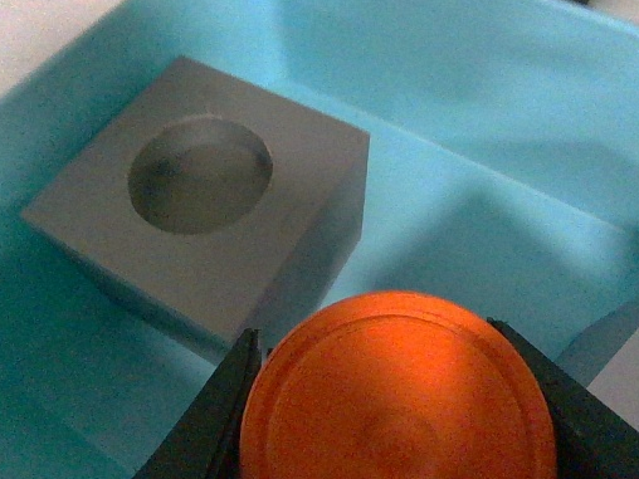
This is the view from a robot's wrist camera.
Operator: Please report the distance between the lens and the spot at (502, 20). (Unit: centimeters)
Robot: I'd estimate 17.8cm.
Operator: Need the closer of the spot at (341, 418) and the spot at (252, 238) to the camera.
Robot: The spot at (341, 418) is nearer the lens.
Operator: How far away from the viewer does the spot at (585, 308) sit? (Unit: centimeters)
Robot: Looks like 21.9cm.
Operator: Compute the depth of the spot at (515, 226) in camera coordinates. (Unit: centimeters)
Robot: 23.6cm, roughly.
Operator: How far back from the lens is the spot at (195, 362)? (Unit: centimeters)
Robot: Looks like 21.2cm.
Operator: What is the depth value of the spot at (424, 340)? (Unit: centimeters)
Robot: The spot at (424, 340) sits about 7.9cm away.
